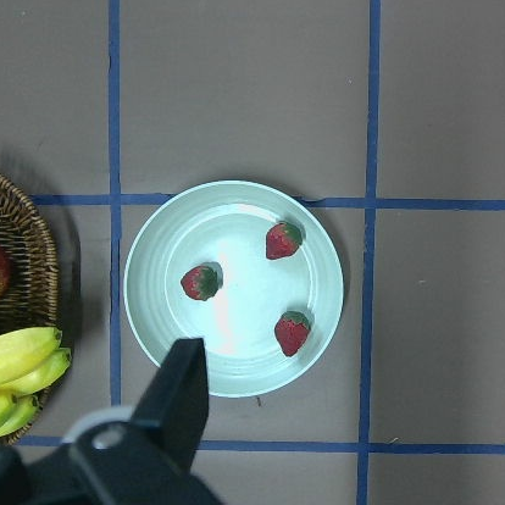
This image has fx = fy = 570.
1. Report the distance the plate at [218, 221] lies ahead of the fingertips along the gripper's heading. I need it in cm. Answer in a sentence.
Looking down the gripper's axis, the fingertips are behind the plate at [218, 221] by 36 cm.
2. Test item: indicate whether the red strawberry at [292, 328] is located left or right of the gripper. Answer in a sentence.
Measured against the claw, the red strawberry at [292, 328] lies left.
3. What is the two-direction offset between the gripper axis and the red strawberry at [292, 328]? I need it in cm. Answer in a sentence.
Aligning the claw with the red strawberry at [292, 328] in the end effector's frame takes 6 cm to the left and 14 cm down.
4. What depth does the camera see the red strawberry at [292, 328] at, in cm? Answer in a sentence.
The estimated depth of the red strawberry at [292, 328] from the camera is 51 cm.
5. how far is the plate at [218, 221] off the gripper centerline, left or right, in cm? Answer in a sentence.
The horizontal offset in the image from the tool tip to the plate at [218, 221] is 13 cm to the left.
